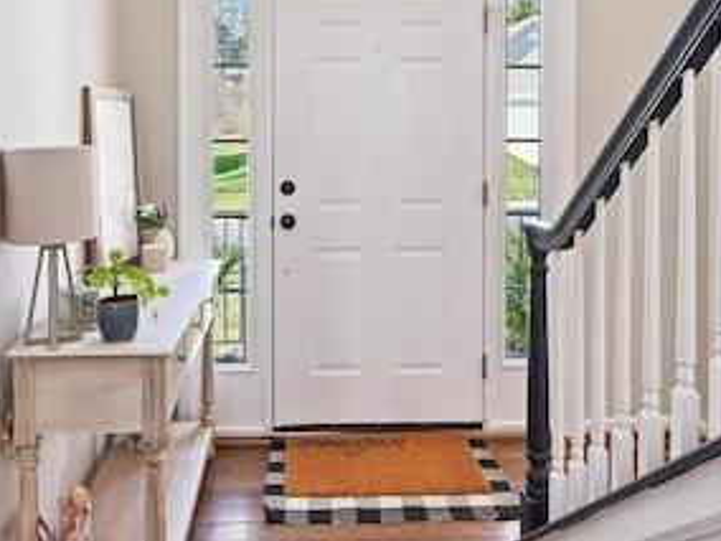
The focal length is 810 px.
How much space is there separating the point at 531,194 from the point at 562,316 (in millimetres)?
1671

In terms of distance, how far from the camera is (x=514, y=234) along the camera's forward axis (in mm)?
3652

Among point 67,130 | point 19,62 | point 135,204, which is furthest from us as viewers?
point 135,204

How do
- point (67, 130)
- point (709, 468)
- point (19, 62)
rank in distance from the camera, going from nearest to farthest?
point (709, 468) < point (19, 62) < point (67, 130)

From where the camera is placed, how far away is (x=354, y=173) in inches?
139

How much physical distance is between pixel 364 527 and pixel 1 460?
130 centimetres

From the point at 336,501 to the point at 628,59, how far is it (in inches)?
86.5

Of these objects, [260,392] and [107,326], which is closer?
[107,326]

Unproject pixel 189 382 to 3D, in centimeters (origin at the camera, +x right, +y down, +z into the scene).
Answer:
(-73, 46, 355)

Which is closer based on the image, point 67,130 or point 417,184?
point 67,130

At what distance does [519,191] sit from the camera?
3.62 m

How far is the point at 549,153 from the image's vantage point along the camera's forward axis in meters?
3.57

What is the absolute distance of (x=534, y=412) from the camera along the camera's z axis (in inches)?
90.2

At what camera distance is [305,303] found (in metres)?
3.62

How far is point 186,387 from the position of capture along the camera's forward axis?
3557mm

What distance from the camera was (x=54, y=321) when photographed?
2027 millimetres

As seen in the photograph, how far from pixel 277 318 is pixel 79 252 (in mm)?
1226

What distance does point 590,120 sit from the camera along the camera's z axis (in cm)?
356

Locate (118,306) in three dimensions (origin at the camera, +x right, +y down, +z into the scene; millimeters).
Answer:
(-618, 83, 2081)

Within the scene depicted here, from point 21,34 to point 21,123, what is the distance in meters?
0.24

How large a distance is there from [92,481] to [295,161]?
1467 mm

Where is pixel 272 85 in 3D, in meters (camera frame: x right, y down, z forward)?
(-0.38, -0.80, 3.41)

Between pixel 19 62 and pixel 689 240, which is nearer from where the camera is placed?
pixel 689 240
